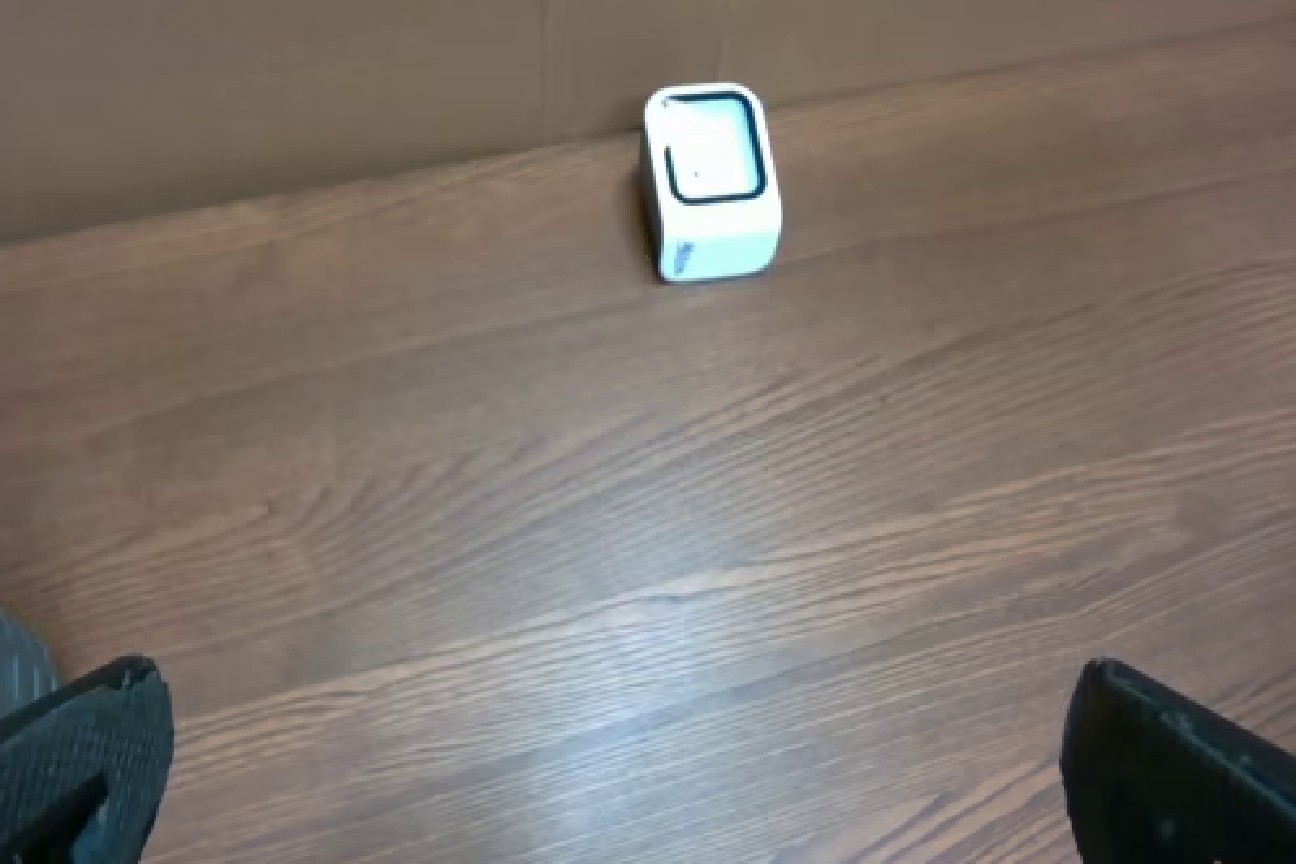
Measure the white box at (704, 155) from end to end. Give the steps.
Actual size ≈ 14.3 cm
Opposite edges: (692, 83), (725, 278)
Size in pixels = sqrt((725 - 692)^2 + (278 - 83)^2) = 198 px
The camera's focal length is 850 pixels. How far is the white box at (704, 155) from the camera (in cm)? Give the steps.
Depth = focal length * actual size / size in pixels = 850 * 14.3 / 198 = 61.4 cm
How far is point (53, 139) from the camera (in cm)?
57.9
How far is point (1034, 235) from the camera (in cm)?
69.5
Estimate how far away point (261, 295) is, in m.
0.61
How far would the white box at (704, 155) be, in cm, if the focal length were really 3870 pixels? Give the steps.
Depth = focal length * actual size / size in pixels = 3870 * 14.3 / 198 = 279.5 cm
